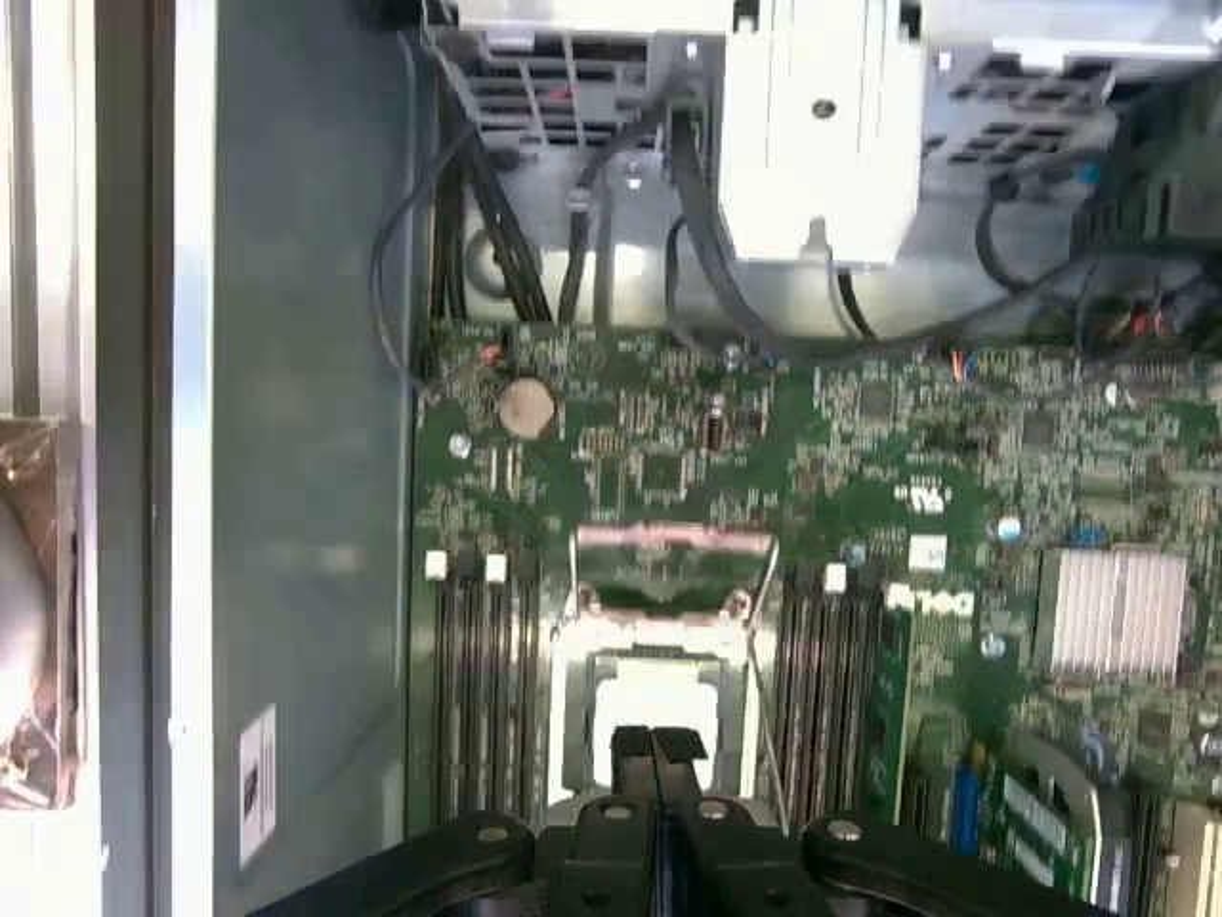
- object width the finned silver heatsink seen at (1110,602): 5 centimetres
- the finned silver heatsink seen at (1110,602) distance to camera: 26 centimetres
